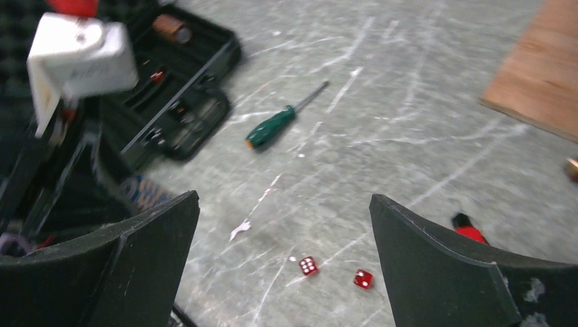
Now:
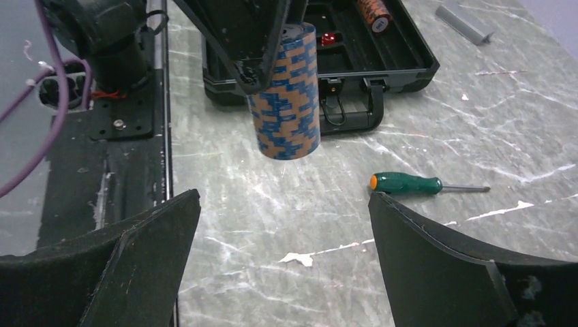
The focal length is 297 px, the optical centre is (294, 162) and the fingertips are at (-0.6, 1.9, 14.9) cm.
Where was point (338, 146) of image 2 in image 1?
[216, 140]
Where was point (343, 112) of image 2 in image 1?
[200, 117]
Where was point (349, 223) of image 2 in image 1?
[255, 181]
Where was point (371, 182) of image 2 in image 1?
[250, 145]
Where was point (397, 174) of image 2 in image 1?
[260, 126]
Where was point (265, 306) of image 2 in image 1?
[240, 273]
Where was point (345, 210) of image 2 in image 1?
[247, 176]
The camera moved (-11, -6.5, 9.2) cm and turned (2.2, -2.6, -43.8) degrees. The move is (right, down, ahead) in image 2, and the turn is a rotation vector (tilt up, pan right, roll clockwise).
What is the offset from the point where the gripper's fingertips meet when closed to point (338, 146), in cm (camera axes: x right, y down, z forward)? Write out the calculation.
Same point in image 1: (216, 140)
Lens distortion: small
Corrected for the turn = (216, 140) rotated by (-2.2, 2.6, 43.8) degrees = (262, 108)
Disparity in x = 262 - 338 = -76 px
Pixels from centre = 262 - 294 = -32 px
Depth = (focal length * move right - pixels from centre * move ahead) / disparity = (297 * (-11) - (-32) * 9.2) / (-76) = (-3267 - (-294.4)) / (-76) = -2972.6 / (-76) = 39.1 cm
Right of the camera = (x - centre x) * depth / focal length = (338 - 294) * 39.1 / 297 = 5.8 cm
Down from the camera = (y - centre y) * depth / focal length = (146 - 162) * 39.1 / 297 = -2.1 cm
Offset = (right, down, depth) - fingertips = (5.8, -2.1, 39.1) - (-0.6, 1.9, 14.9) = (6.4, -4.0, 24.2) cm
Between the fingers? no
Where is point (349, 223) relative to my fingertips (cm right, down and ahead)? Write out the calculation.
Same point in image 1: (255, 181)
Lens distortion: small
Corrected for the turn = (255, 181) rotated by (-2.2, 2.6, 43.8) degrees = (261, 164)
Disparity in x = 261 - 349 = -88 px
Pixels from centre = 261 - 294 = -33 px
Depth = (focal length * move right - pixels from centre * move ahead) / disparity = (297 * (-11) - (-33) * 9.2) / (-88) = (-3267 - (-303.6)) / (-88) = -2963.4 / (-88) = 33.7 cm
Right of the camera = (x - centre x) * depth / focal length = (349 - 294) * 33.7 / 297 = 6.2 cm
Down from the camera = (y - centre y) * depth / focal length = (223 - 162) * 33.7 / 297 = 6.9 cm
Offset = (right, down, depth) - fingertips = (6.2, 6.9, 33.7) - (-0.6, 1.9, 14.9) = (6.8, 5.0, 18.8) cm
Between the fingers? no
